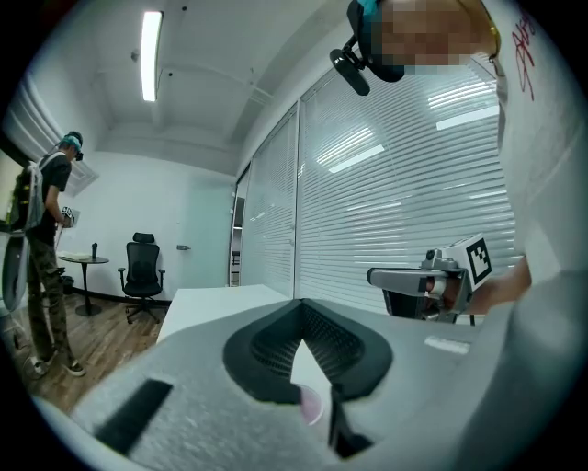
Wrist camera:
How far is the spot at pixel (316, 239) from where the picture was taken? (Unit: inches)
28.3
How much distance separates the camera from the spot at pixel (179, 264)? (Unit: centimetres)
190.6
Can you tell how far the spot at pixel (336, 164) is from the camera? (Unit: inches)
26.1
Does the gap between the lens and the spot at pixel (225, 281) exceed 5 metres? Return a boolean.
false
